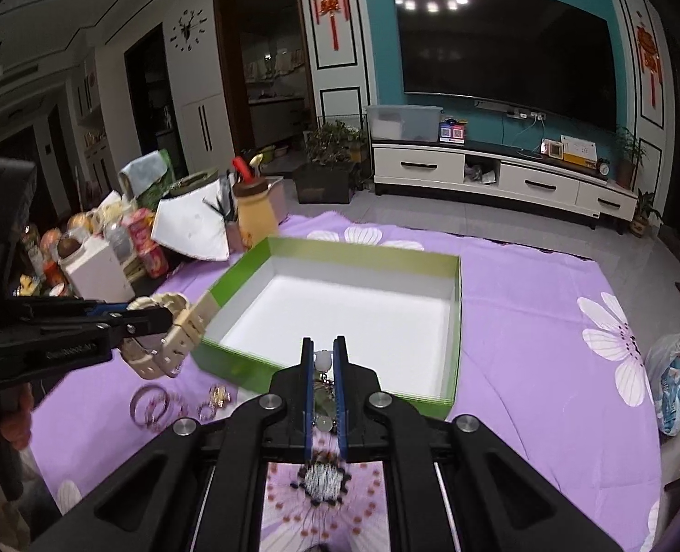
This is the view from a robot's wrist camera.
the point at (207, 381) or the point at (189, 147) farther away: point at (189, 147)
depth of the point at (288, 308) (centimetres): 38.1
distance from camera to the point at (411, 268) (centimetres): 35.8
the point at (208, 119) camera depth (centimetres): 230.4
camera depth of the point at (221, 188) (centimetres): 52.0
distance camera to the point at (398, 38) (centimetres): 142.1
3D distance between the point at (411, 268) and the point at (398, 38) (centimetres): 197.5
